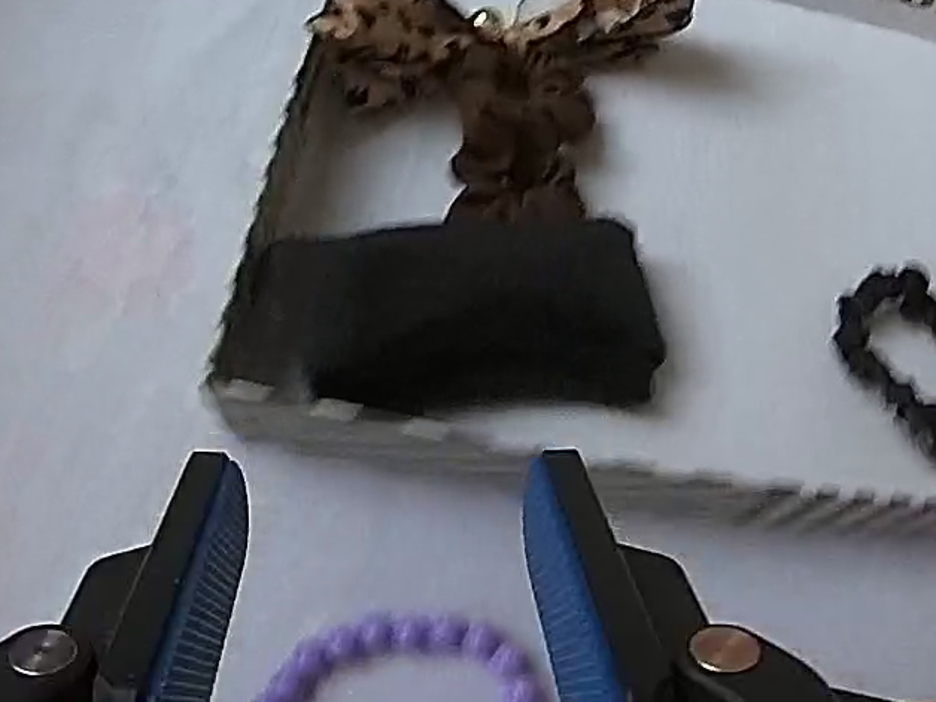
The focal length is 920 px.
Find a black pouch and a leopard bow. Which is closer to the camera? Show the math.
Black pouch: pixel (416, 313), depth ≈ 23.3 cm
Leopard bow: pixel (391, 38), depth ≈ 27.5 cm
Depths: 23.3 < 27.5
Closer: black pouch
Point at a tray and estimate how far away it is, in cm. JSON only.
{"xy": [854, 106], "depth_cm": 31.9}
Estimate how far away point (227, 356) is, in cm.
22.8
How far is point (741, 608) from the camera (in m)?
0.222
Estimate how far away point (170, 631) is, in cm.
8.2
